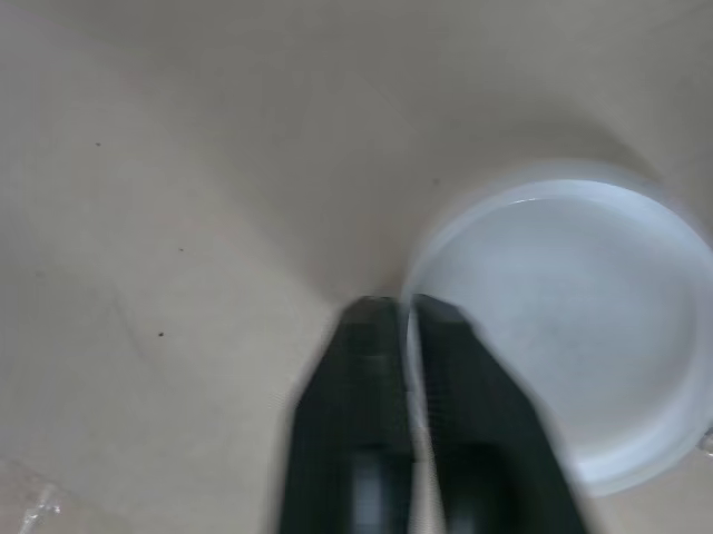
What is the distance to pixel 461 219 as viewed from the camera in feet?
0.328

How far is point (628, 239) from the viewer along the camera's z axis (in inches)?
3.91

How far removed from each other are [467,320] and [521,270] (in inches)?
1.18

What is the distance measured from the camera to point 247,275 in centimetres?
11.8

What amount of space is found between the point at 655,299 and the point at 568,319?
20mm

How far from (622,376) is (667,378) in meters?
0.010

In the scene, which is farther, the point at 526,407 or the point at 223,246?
the point at 223,246

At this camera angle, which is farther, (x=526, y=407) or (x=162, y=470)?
(x=162, y=470)

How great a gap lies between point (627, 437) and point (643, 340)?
25 mm

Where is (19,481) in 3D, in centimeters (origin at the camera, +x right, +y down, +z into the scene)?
(-10.2, 6.4, 13.0)

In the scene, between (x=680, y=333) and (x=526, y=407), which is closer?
(x=526, y=407)

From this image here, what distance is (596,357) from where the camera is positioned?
10.5cm

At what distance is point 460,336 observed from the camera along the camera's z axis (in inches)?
2.99

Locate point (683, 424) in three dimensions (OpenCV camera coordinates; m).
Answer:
(0.078, 0.038, 0.104)

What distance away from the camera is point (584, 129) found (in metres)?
0.108

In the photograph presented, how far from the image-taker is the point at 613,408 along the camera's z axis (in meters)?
0.106

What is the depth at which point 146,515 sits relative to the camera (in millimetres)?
132

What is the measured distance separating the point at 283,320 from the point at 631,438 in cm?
9.3

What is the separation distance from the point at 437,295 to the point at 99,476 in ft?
0.385

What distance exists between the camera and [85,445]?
13.0cm

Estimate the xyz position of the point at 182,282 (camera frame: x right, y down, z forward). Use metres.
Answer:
(-0.049, 0.004, 0.120)
